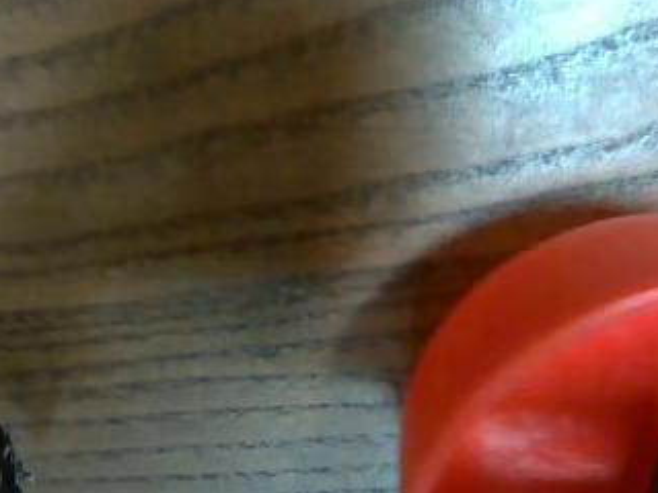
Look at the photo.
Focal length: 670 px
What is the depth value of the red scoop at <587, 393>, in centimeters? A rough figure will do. About 10 cm
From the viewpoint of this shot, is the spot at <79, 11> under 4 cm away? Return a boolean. False
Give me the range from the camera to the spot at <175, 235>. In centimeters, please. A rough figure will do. About 10 cm
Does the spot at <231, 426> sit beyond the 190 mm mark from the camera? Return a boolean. False
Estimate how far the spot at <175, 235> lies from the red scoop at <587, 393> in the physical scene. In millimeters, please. About 65 mm
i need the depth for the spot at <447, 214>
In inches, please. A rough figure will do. About 4 in
